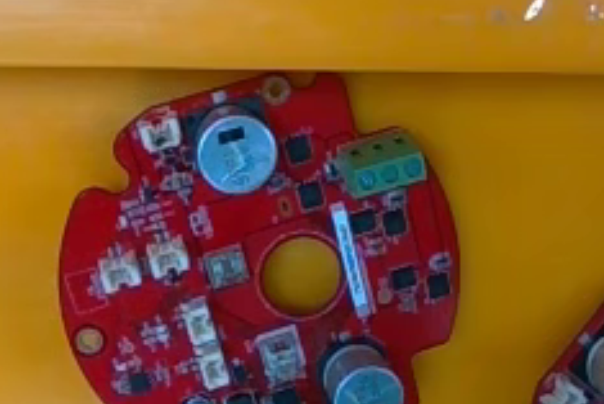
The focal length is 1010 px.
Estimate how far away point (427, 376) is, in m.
0.249
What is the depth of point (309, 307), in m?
0.238
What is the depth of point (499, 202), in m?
0.233
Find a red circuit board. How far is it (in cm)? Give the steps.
Position in the image: (142, 353)
Endpoints: (73, 345), (447, 198)
Size in pixels = sqrt((447 - 73)^2 + (345 - 198)^2) = 402 px
True size: about 9.0 cm
Distance = focal length * true size / size in pixels = 1010 * 9.0 / 402 = 22.6 cm
